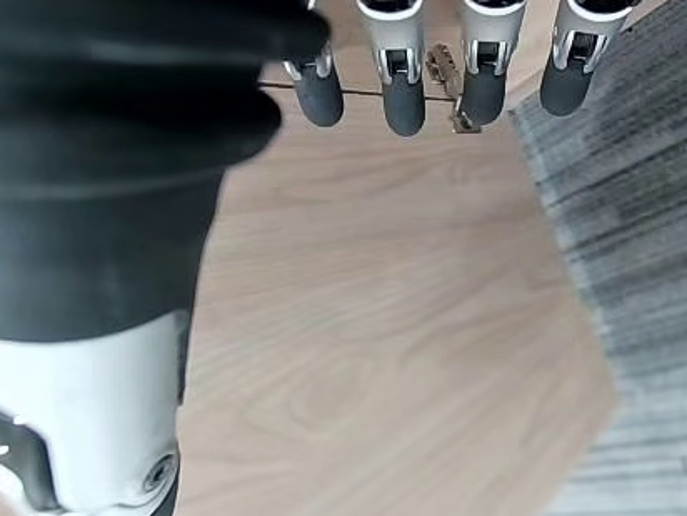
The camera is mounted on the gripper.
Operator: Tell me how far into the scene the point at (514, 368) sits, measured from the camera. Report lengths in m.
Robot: ~0.631 meters
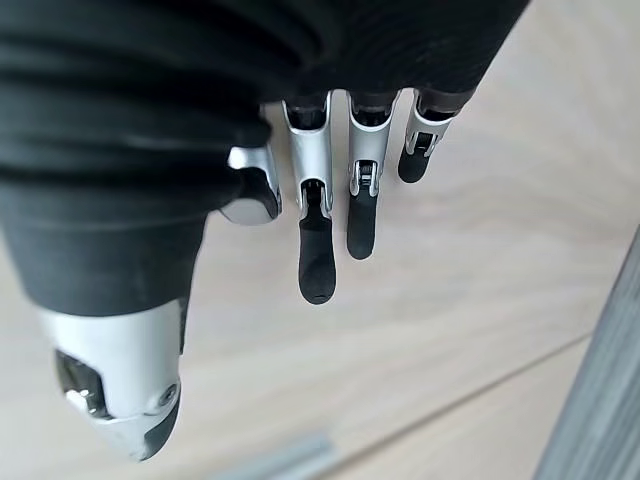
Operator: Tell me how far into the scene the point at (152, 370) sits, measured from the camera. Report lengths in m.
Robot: ~0.068 meters
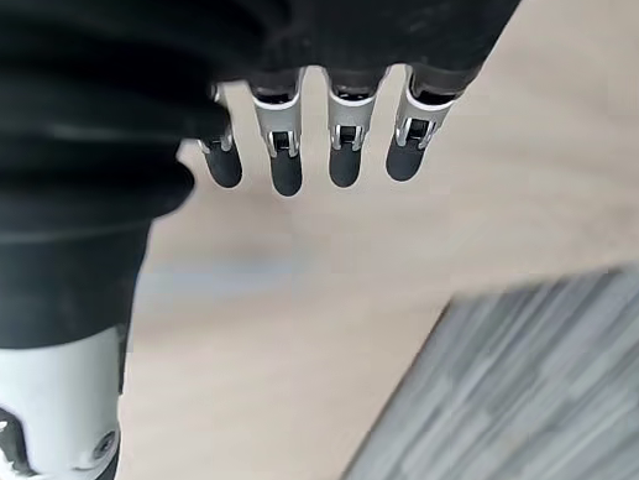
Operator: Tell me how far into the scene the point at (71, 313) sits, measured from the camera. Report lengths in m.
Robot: ~0.064 meters
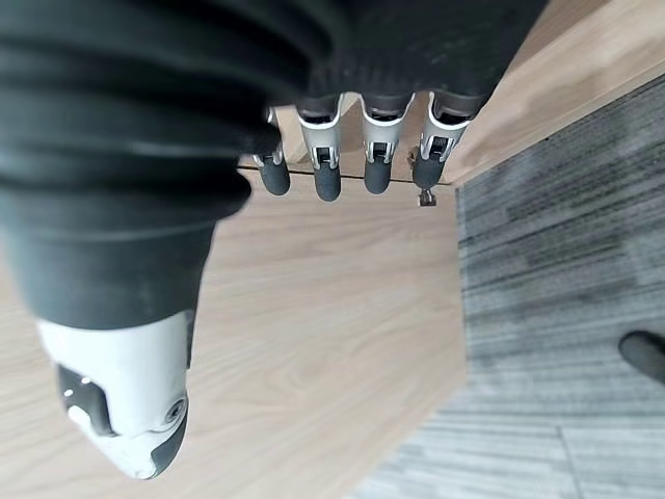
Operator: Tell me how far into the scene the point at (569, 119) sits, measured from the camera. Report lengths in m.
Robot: ~0.521 meters
